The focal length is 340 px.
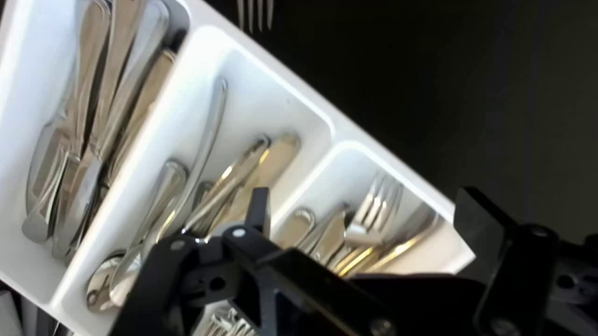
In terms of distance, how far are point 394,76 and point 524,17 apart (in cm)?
7.3

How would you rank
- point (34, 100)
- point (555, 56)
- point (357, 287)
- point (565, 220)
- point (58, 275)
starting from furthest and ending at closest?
point (58, 275) → point (34, 100) → point (565, 220) → point (555, 56) → point (357, 287)

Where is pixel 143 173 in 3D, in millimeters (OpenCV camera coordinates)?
(-110, 3, 240)

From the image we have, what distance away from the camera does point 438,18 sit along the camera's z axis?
193 millimetres

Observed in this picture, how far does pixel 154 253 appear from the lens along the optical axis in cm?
10.3

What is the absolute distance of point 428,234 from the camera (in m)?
0.218

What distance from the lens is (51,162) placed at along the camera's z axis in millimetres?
270

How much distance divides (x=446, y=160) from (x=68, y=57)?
0.264 metres

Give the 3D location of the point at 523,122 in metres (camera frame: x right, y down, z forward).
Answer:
(0.132, -0.028, 0.203)

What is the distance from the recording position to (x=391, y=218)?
23.1cm

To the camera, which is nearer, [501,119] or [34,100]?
[501,119]

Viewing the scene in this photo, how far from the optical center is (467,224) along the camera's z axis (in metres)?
0.150

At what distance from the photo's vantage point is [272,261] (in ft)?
0.305

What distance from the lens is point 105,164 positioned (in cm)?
25.1

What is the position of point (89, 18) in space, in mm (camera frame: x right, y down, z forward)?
(-135, -97, 220)

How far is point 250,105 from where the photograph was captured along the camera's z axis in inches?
8.97

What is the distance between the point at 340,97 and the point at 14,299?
0.331 m

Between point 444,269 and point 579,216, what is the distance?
0.100 m

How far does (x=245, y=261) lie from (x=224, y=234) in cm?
1.7

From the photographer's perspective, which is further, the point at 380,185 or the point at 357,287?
the point at 380,185

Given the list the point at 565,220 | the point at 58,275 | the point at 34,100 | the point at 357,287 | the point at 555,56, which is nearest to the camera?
the point at 357,287

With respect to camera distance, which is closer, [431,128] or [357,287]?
[357,287]

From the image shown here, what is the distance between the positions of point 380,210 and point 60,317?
271mm
